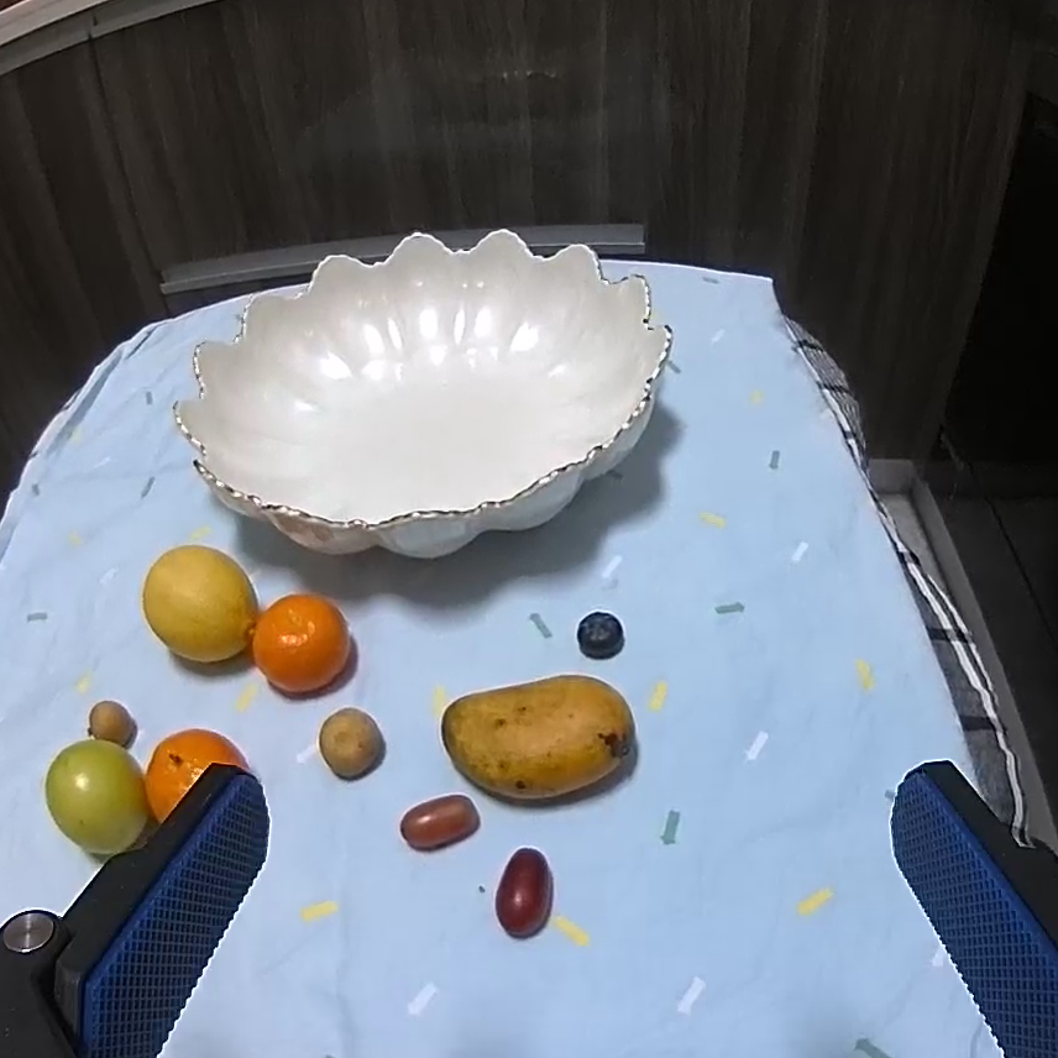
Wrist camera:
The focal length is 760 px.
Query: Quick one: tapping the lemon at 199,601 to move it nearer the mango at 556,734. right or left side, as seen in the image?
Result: left
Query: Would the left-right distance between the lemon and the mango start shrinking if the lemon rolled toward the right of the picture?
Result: yes
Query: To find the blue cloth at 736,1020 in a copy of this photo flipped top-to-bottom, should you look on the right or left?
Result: right
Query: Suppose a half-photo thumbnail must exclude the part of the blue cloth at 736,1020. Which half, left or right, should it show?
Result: left
